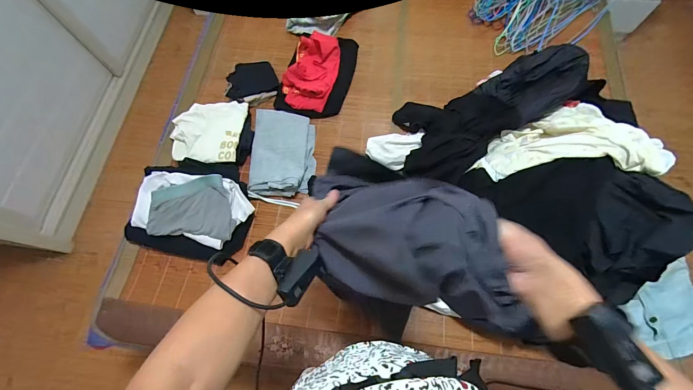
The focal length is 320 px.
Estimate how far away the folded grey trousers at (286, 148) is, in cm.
97.5
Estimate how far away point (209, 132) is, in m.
0.97
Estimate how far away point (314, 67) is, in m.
0.99
